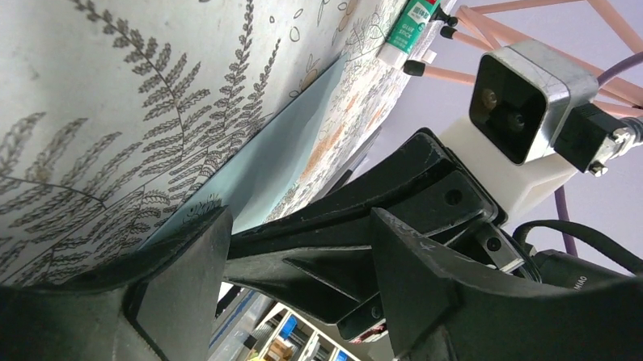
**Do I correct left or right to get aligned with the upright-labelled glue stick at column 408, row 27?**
right

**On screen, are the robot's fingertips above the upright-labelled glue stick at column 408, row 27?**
no

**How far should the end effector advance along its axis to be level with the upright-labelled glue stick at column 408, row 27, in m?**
approximately 0.156m

